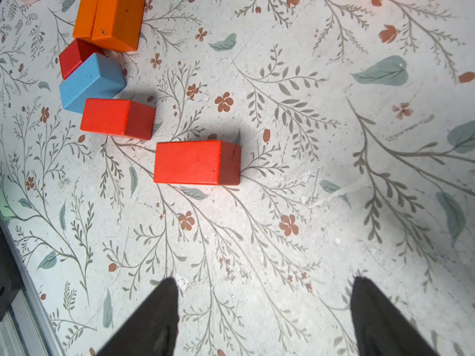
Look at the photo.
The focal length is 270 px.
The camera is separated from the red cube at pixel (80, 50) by 11 inches.
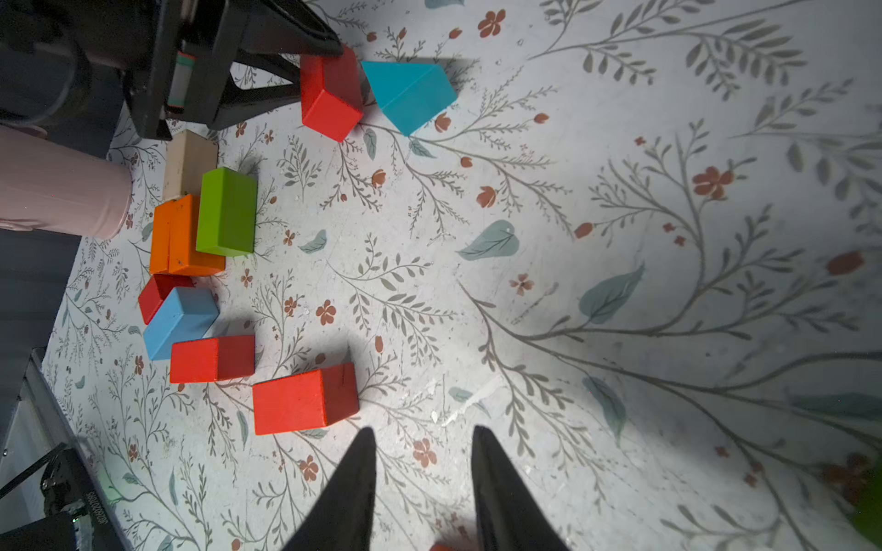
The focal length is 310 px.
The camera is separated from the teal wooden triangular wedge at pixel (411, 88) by 7 inches.
